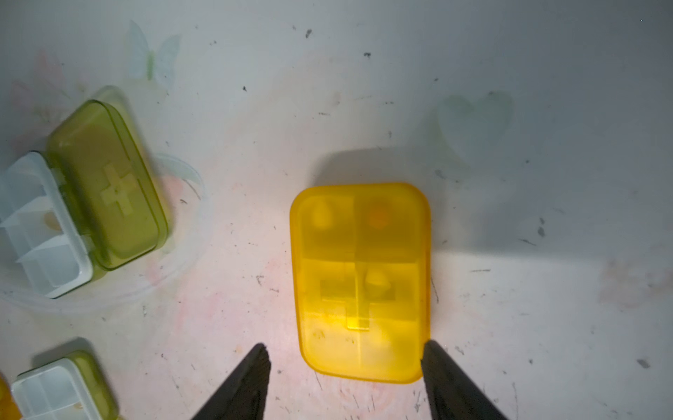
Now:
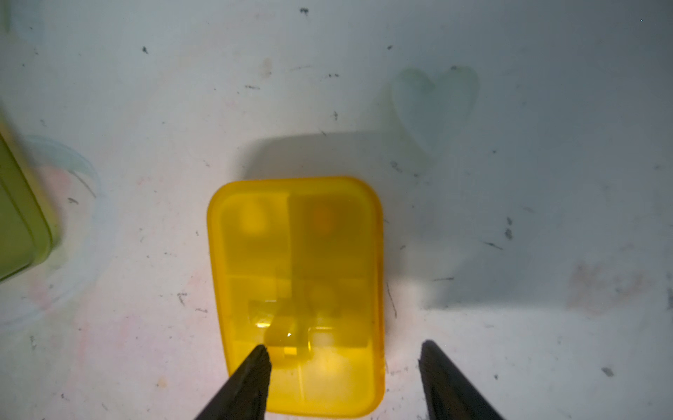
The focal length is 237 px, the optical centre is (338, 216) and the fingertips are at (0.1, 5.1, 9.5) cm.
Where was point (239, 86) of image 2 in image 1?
[314, 113]
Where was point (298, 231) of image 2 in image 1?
[361, 225]
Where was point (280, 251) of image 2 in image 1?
[346, 241]
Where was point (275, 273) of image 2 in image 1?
[342, 259]
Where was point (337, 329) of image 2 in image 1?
[391, 305]
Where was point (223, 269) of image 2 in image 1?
[301, 254]
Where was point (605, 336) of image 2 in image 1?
[639, 329]
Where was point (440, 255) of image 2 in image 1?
[478, 249]
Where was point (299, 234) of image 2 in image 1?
[361, 227]
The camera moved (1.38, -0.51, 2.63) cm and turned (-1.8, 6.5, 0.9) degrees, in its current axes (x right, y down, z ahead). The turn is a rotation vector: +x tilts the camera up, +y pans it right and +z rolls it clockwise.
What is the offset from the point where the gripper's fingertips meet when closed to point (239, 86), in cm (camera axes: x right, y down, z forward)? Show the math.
In image 1: (314, 113)
Lens distortion: small
Corrected for the turn = (314, 113) rotated by (1.8, -6.5, -0.9) degrees = (284, 103)
Parallax in x = 284 - 239 = 45 px
Pixels from centre = 284 - 338 = -54 px
Depth = (focal length * move right - pixels from centre * move ahead) / parallax = (237 * 1.38 - (-54) * 2.63) / 45 = (327.06 - (-142.02)) / 45 = 469.08 / 45 = 10.4 cm
Right of the camera ≈ -4.4 cm
Down from the camera ≈ -5.4 cm
Offset = (right, down, depth) - fingertips = (-4.4, -5.4, 10.4) - (0.1, 5.1, 9.5) = (-4.5, -10.5, 0.9) cm
Between the fingers? no
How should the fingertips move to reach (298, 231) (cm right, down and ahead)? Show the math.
In image 1: (361, 225)
Lens distortion: small
Corrected for the turn = (361, 225) rotated by (1.8, -6.5, -0.9) degrees = (334, 217)
Parallax in x = 334 - 298 = 36 px
Pixels from centre = 334 - 338 = -4 px
Depth = (focal length * move right - pixels from centre * move ahead) / parallax = (237 * 1.38 - (-4) * 2.63) / 36 = (327.06 - (-10.52)) / 36 = 337.58 / 36 = 9.4 cm
Right of the camera = (x - centre x) * depth / focal length = (298 - 338) * 9.4 / 237 = -1.6 cm
Down from the camera = (y - centre y) * depth / focal length = (231 - 216) * 9.4 / 237 = 0.6 cm
Offset = (right, down, depth) - fingertips = (-1.6, 0.6, 9.4) - (0.1, 5.1, 9.5) = (-1.7, -4.5, -0.1) cm
Between the fingers? no
